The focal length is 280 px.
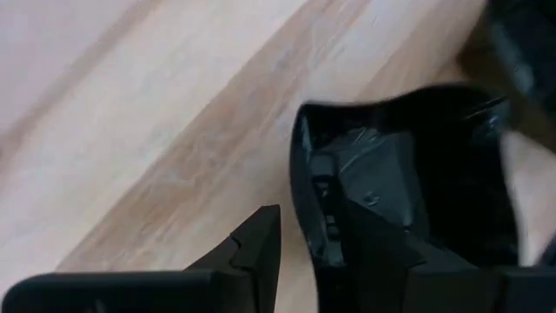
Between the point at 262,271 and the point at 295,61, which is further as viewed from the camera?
the point at 295,61

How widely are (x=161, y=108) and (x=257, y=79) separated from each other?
4.3 centimetres

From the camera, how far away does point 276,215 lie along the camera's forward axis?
0.091 m

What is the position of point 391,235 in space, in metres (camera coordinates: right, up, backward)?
(0.029, -0.020, -0.073)

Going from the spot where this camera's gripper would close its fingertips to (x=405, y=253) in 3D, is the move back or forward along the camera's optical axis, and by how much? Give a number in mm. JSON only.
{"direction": "back", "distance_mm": 46}

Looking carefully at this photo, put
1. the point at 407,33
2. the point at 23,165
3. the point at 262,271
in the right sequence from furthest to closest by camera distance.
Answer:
the point at 407,33
the point at 23,165
the point at 262,271

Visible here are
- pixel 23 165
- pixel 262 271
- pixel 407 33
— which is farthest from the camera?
pixel 407 33

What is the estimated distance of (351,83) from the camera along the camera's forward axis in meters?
0.135

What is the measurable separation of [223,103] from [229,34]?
31 millimetres

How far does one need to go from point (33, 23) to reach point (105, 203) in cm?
7.4

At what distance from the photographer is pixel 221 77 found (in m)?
0.122

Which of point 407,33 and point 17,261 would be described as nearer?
point 17,261

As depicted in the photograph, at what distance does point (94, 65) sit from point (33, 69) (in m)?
0.021

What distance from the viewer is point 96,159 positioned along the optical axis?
0.112 m

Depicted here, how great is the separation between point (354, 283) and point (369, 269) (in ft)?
0.049

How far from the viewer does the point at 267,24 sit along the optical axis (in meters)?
0.127

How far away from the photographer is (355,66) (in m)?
0.135

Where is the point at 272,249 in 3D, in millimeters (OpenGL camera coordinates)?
(-2, -26, -81)

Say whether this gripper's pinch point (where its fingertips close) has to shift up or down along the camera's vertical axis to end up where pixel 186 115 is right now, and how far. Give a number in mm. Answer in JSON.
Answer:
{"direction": "up", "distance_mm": 38}

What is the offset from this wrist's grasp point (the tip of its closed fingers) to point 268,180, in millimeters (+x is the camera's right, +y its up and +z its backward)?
(-16, 10, -18)

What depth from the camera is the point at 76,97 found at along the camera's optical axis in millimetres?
110

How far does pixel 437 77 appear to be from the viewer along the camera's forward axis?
14.5cm

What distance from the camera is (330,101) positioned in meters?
0.133

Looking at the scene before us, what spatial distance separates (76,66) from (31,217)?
0.201 feet

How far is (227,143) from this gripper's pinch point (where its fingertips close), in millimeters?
44

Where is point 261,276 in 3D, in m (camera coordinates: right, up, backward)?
(-0.004, -0.027, -0.065)
